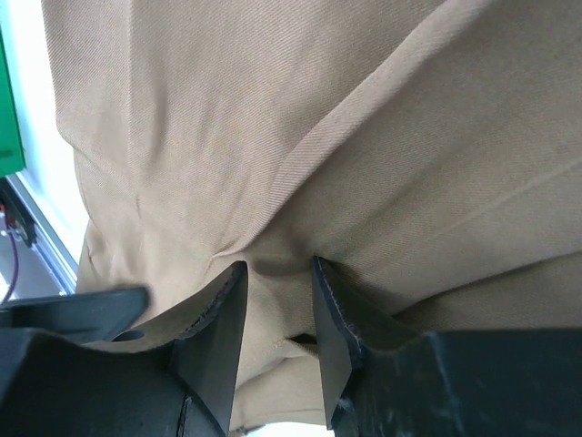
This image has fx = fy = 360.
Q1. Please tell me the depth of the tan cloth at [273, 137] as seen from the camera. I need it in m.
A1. approximately 0.13 m

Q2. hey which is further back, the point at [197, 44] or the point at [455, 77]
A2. the point at [197, 44]

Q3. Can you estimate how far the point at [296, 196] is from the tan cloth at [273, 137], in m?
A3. approximately 0.02 m

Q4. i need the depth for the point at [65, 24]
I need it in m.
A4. approximately 0.16 m

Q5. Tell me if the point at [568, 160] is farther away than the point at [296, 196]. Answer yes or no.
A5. no

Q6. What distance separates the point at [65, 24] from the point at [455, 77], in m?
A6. approximately 0.17 m

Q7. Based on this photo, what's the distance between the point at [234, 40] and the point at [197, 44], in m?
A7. approximately 0.02 m

